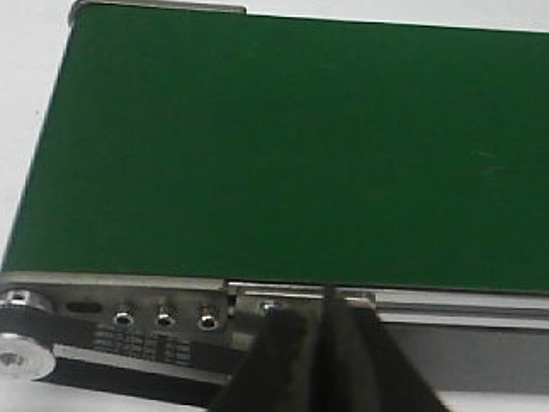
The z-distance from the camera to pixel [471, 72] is 370 mm.
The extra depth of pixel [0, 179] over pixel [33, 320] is 128 mm.
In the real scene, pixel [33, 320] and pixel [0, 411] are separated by 74 mm, point to point.
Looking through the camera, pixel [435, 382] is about 349 mm away.
